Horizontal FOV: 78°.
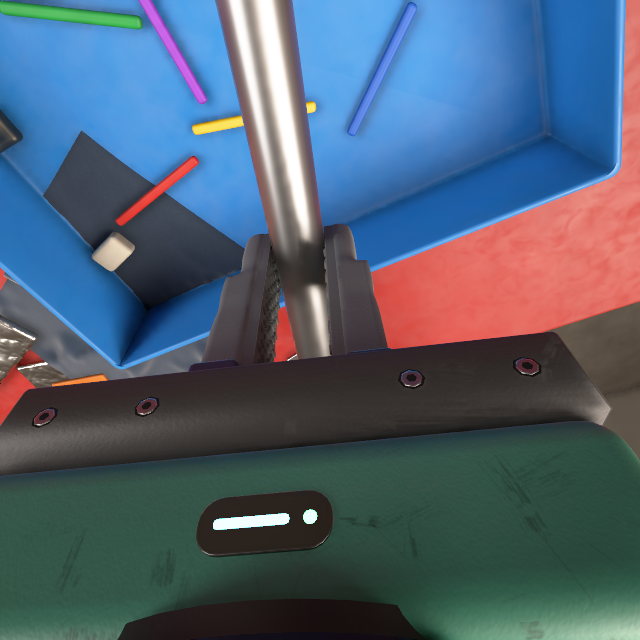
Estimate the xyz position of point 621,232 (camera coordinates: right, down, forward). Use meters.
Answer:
(0.421, -0.122, 0.553)

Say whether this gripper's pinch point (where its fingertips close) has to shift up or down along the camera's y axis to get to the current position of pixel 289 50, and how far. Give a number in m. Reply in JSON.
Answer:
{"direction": "up", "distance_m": 0.044}

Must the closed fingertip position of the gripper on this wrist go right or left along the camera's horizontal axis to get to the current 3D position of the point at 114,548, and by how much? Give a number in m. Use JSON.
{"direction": "left", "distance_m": 0.021}

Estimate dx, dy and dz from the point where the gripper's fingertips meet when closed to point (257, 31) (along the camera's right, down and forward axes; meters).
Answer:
(-0.008, -0.045, -0.062)

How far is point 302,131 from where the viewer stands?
0.389 feet

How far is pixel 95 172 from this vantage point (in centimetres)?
47.3

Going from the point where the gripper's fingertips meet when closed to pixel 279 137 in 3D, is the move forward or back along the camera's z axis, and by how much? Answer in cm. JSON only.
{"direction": "back", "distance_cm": 4.6}

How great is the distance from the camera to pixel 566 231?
21.66 inches

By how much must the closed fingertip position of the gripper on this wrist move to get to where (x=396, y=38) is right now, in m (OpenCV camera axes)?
(0.083, -0.250, 0.229)

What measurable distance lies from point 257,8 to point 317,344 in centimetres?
11.4

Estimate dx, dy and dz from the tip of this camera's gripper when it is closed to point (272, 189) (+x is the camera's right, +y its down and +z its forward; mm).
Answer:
(-8, -13, -36)

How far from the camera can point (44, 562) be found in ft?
0.181

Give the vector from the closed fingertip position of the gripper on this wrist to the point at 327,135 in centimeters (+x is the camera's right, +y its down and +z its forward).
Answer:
(1.6, -18.4, 29.3)

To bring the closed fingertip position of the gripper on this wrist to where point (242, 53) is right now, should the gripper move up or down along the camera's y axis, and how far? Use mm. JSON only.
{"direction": "up", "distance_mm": 42}

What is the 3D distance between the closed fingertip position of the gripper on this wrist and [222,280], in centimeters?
42.3

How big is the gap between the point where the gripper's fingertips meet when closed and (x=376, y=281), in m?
0.443

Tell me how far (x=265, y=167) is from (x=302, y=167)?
12mm

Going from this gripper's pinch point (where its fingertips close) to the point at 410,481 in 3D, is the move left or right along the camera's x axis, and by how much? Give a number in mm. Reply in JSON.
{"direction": "right", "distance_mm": 20}

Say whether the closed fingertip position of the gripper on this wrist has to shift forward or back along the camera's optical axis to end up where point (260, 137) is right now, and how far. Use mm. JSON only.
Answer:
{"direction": "back", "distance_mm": 45}

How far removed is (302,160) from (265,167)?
12mm
